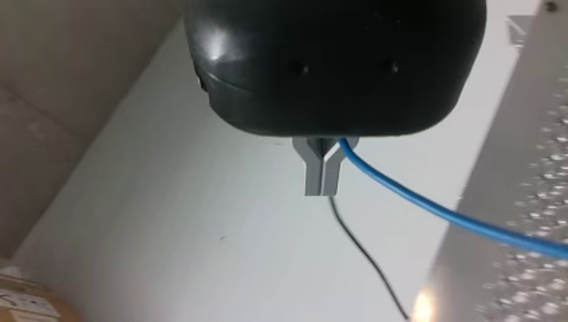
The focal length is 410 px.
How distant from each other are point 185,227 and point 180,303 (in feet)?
0.942

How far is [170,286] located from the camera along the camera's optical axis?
1415 mm

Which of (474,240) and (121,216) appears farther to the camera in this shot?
(121,216)

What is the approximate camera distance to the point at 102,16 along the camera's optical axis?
81.92 inches

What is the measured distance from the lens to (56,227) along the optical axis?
1.954m

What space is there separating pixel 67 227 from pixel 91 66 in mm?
827

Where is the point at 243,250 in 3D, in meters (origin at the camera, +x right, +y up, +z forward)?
(-0.150, -0.252, 1.339)

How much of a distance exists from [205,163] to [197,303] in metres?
0.573

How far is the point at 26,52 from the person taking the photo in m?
1.871

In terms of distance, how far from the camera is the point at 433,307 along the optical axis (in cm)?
35.0

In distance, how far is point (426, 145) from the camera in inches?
46.62

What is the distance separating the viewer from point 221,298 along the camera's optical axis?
128.6cm

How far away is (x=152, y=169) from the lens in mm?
1810

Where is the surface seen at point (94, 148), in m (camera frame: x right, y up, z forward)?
(-1.025, 0.134, 2.157)

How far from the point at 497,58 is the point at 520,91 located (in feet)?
3.030

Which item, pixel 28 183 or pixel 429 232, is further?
pixel 28 183

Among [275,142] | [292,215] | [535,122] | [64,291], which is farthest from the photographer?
[64,291]

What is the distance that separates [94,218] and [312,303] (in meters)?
1.195

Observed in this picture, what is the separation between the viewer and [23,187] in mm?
2006

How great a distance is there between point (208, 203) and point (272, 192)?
0.930 feet

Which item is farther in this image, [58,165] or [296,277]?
[58,165]

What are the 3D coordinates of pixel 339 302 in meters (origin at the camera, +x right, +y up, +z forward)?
(0.137, -0.345, 1.094)

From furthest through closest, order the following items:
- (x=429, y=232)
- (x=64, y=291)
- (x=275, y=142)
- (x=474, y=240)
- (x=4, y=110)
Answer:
1. (x=4, y=110)
2. (x=64, y=291)
3. (x=275, y=142)
4. (x=429, y=232)
5. (x=474, y=240)
